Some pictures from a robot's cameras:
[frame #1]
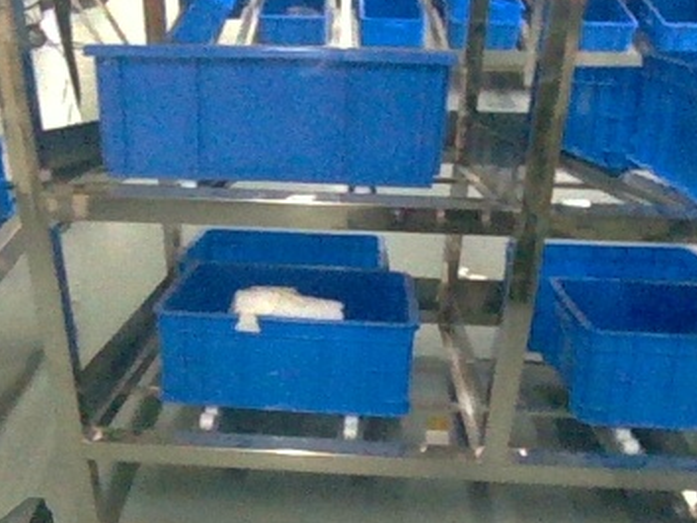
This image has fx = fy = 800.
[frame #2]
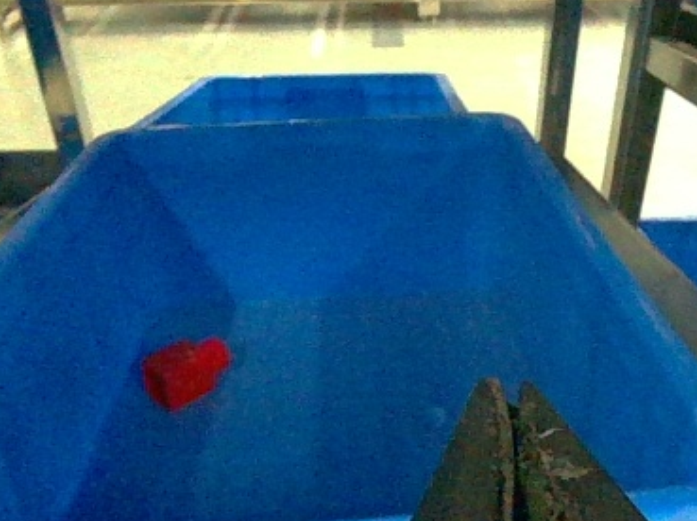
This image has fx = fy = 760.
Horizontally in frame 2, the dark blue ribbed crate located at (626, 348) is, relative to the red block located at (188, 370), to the right.
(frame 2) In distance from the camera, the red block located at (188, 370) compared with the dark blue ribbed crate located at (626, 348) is farther.
